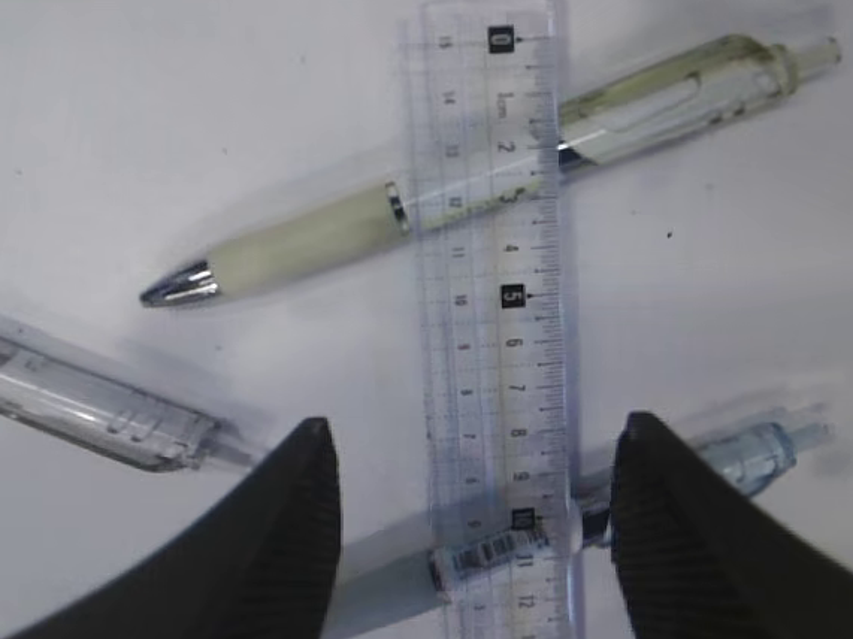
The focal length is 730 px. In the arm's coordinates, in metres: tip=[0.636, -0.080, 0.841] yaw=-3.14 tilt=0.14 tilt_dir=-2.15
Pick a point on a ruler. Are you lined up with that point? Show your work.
Ruler: at (496, 327)
Going straight down, the gripper lands at: (455, 337)
Offset right in the image: about 0.009 m
Offset up in the image: about 0.002 m
Image right, in the arm's axes = (cos(yaw), sin(yaw)) = (cos(-3.14), sin(-3.14)) = (-1.000, -0.002)
Image up, in the arm's axes = (-sin(yaw), cos(yaw)) = (0.002, -1.000)
Move = offset right * image right + offset up * image up = 0.009 * (-1.000, -0.002) + 0.002 * (0.002, -1.000) = (-0.009, -0.002) m
Goal = tip + move = (0.636, -0.080) + (-0.009, -0.002) = (0.627, -0.082) m
Length of the move = sqrt((-0.009)^2 + (-0.002)^2) = 0.009 m
Lined up (within 0.02 m)? 0.009 < 0.02, so yes
